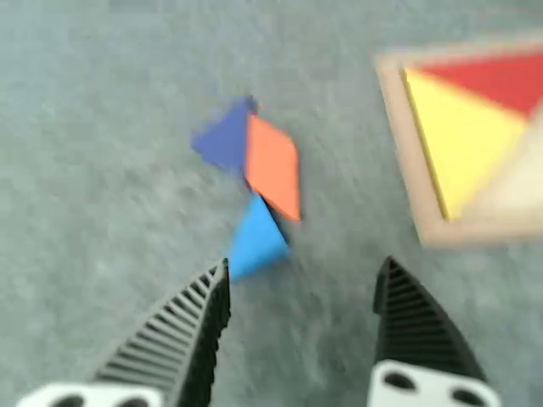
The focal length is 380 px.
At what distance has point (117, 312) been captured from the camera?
180 millimetres

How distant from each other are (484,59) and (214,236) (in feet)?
0.578

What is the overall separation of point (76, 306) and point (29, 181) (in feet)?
0.294

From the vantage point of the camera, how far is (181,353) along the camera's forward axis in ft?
0.281

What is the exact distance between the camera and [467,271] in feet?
0.537

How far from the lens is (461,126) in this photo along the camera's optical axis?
19.3cm

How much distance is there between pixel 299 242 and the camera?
181 mm

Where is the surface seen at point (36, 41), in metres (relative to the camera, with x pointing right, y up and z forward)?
(-0.178, 0.124, 0.291)

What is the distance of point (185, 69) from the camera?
0.250 metres

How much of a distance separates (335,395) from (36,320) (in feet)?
0.471

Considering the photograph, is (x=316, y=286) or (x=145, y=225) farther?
(x=145, y=225)

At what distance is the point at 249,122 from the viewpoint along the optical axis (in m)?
0.213

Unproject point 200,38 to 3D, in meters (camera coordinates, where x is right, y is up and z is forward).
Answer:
(-0.048, 0.114, 0.263)

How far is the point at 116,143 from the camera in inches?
9.02

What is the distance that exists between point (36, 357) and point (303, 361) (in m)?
0.123

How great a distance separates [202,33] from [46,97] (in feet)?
0.373

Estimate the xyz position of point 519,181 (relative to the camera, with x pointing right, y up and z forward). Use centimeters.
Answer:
(11.5, 1.1, 17.7)

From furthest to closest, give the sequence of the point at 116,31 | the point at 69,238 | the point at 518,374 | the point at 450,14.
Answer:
the point at 116,31 > the point at 450,14 > the point at 69,238 > the point at 518,374

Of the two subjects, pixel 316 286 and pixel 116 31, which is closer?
pixel 316 286

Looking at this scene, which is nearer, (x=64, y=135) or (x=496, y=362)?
(x=496, y=362)

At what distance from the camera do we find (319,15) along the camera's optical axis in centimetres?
25.5

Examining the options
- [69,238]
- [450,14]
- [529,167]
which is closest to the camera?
[529,167]

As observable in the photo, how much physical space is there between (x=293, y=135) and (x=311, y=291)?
87 mm
